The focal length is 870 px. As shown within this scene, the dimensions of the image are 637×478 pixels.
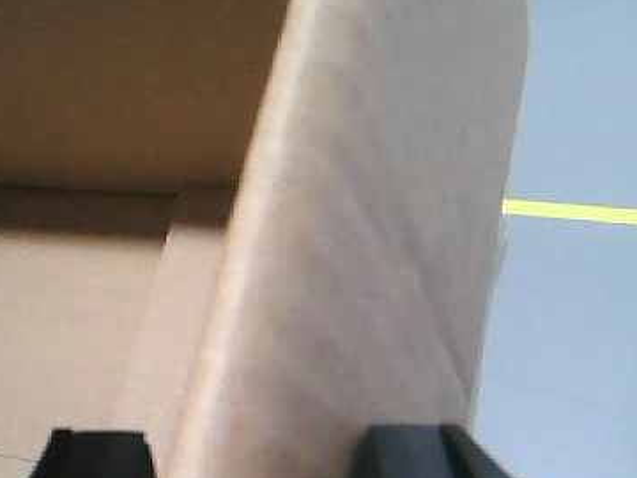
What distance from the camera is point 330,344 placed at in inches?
4.04

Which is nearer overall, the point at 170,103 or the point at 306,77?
the point at 306,77

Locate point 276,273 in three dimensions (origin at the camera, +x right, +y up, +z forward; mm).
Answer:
(-4, -4, 94)

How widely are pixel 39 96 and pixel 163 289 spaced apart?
3.72 inches

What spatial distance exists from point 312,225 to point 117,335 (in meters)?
0.259

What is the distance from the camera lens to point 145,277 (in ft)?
1.166

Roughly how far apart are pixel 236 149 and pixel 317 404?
24.2cm

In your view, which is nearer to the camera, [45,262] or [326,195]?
[326,195]

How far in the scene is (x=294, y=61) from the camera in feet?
0.341

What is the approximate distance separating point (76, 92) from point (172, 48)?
0.125 ft

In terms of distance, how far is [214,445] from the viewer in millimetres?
83

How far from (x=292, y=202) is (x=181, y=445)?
3.0 cm

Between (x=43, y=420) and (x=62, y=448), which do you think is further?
(x=43, y=420)

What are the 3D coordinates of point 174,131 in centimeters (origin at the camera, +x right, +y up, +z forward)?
(-5.1, 3.8, 30.9)

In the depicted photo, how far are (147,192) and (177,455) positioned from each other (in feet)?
0.927

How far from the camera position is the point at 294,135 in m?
0.100

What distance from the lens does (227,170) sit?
34.3 cm

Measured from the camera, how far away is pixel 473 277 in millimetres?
189

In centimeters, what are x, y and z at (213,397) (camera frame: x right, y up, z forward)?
(-1.0, -1.6, 8.5)

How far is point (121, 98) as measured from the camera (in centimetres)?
29.5

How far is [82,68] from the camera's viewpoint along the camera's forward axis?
286mm
